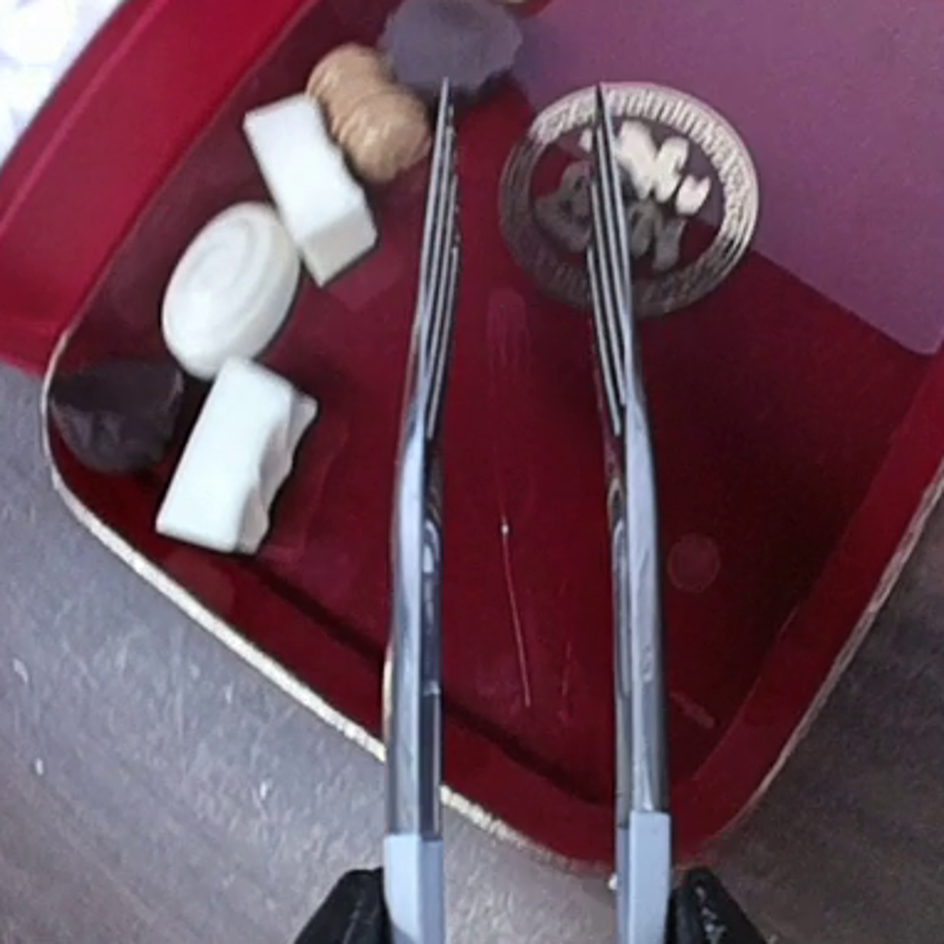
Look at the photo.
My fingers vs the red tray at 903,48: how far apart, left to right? Right by 9.2 centimeters
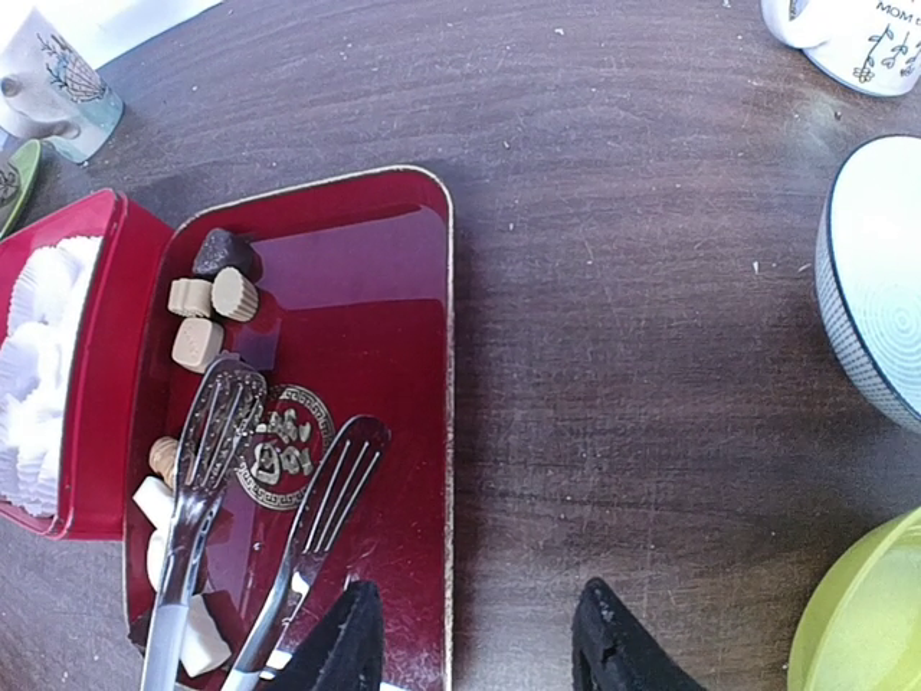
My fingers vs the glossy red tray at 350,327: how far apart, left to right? Left by 5.3 centimeters
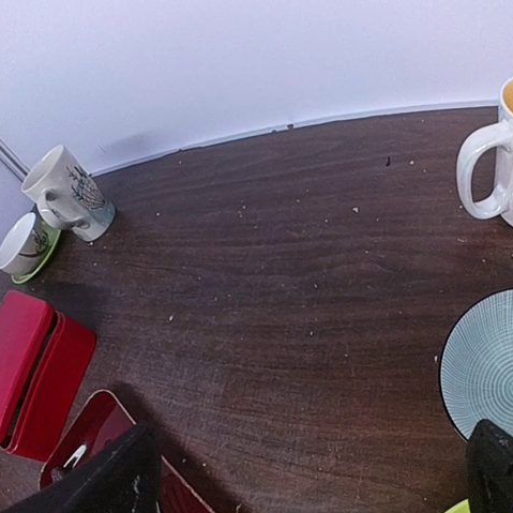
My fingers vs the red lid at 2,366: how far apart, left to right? Left by 36.4 centimeters
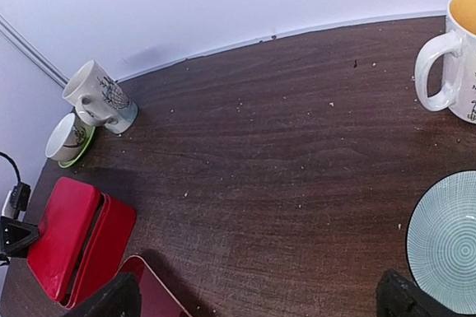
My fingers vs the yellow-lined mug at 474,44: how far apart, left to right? Right by 18.0 centimeters
